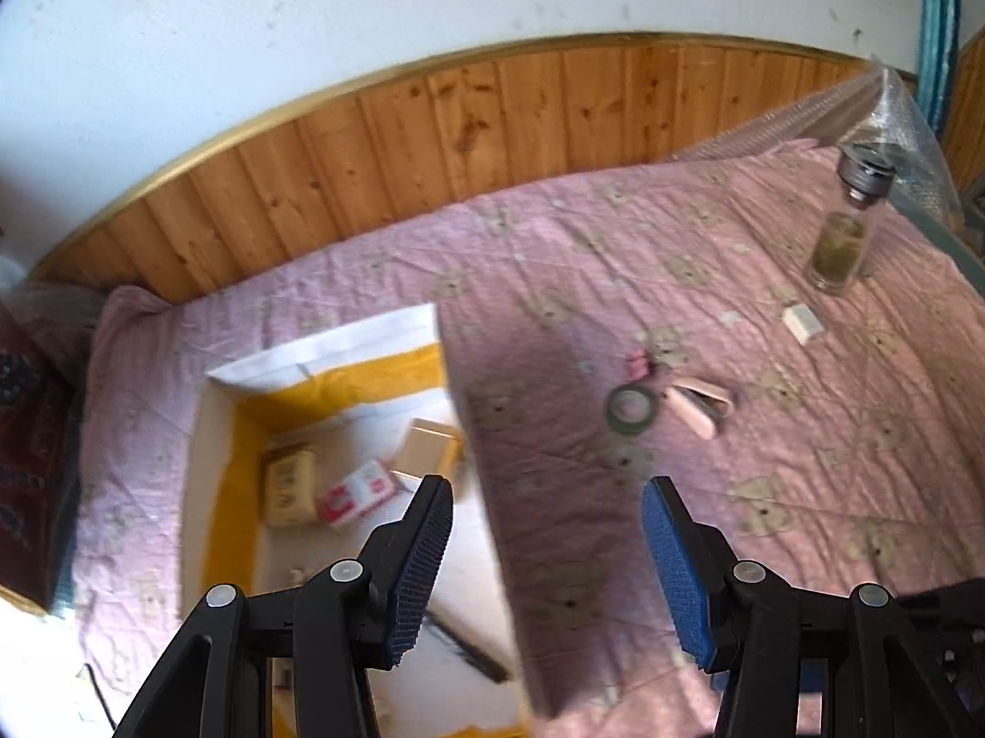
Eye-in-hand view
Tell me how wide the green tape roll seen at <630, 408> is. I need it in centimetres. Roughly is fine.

Around 5 centimetres, I'd say.

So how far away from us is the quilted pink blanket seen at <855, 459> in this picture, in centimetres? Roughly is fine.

It's roughly 34 centimetres from the lens.

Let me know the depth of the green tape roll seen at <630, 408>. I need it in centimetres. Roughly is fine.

Roughly 39 centimetres from the viewpoint.

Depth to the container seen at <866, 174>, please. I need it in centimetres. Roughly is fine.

Roughly 34 centimetres from the viewpoint.

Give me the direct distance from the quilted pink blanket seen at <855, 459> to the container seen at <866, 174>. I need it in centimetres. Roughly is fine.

That's roughly 29 centimetres.

